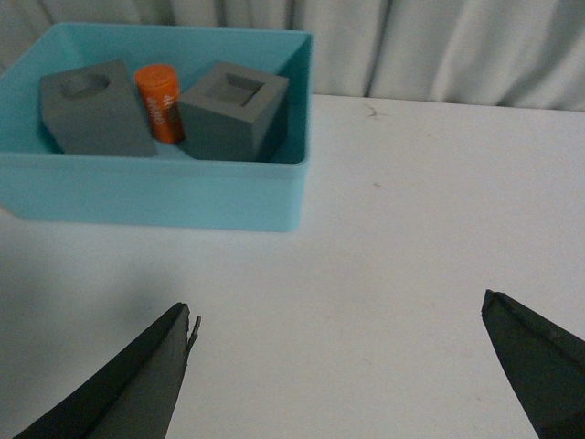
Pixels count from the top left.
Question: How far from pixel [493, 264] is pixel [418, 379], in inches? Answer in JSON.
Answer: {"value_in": 5.8}

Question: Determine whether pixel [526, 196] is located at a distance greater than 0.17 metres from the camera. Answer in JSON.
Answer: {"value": true}

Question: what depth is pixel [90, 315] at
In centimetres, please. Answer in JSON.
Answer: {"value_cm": 31.6}

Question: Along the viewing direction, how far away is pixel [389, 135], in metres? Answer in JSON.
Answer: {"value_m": 0.477}

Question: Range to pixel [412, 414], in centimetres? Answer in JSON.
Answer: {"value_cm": 27.6}

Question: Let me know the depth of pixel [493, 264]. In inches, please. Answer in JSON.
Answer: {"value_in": 14.2}

